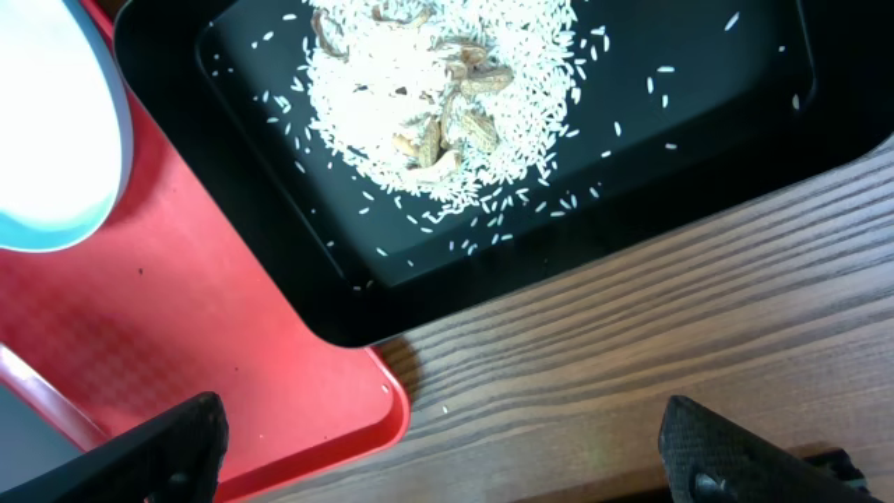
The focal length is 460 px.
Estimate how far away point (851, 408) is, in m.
0.255
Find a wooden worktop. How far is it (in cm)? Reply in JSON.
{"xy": [629, 351], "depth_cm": 26.4}
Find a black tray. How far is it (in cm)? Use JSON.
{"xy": [699, 127], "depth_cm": 20.4}
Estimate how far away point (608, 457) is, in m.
0.302
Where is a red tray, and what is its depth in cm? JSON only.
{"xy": [211, 365], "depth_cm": 32.4}
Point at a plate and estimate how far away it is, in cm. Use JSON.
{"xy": [49, 127], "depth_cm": 25.8}
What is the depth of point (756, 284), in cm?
23.4
